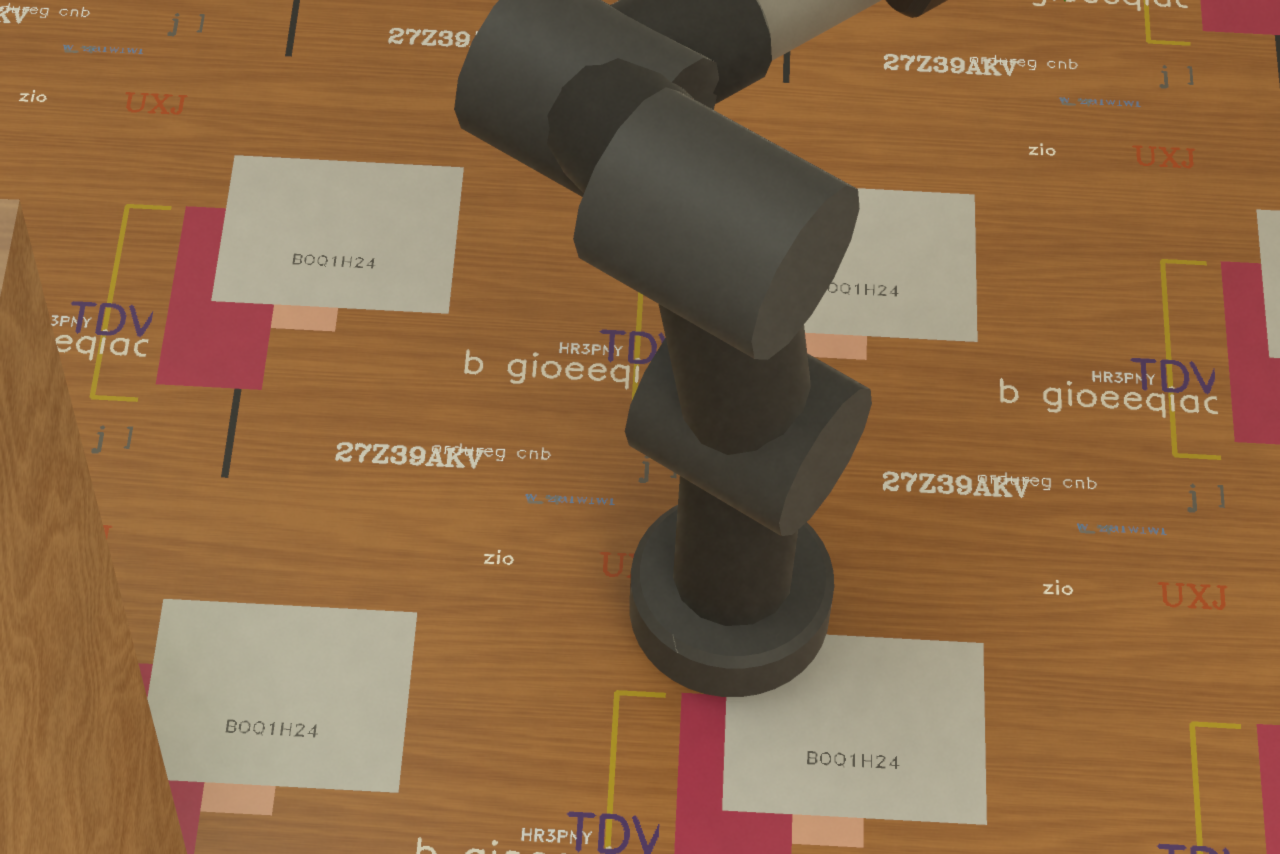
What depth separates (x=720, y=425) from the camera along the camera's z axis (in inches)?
44.04

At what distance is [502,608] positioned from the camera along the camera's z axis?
51.59 inches

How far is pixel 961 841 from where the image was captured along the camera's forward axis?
1.252 m

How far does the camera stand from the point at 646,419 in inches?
45.65

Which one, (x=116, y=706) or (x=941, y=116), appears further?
(x=941, y=116)

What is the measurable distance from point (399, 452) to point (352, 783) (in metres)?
0.173

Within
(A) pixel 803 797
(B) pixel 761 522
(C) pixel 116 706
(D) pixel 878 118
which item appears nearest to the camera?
(C) pixel 116 706

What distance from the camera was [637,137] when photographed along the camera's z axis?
3.257 ft

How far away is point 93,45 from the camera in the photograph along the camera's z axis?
1.488 m

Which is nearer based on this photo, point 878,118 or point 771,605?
point 771,605

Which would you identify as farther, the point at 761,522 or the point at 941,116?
the point at 941,116

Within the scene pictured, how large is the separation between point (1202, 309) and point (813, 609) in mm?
280

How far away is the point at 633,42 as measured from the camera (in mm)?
1071

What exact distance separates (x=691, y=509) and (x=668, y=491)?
0.140m

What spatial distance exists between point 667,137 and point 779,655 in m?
0.341

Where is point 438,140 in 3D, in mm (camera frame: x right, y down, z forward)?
(-102, -146, 1459)

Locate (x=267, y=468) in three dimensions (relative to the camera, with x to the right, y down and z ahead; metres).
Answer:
(-0.175, 0.020, 1.349)

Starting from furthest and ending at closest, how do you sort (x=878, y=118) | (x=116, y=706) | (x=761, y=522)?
(x=878, y=118)
(x=761, y=522)
(x=116, y=706)

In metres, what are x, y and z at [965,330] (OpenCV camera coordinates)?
(0.159, -0.047, 1.402)

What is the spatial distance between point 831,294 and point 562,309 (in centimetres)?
13.3

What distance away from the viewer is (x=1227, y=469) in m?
1.361

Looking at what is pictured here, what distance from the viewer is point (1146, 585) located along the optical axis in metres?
1.325

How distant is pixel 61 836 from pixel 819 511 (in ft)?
2.133
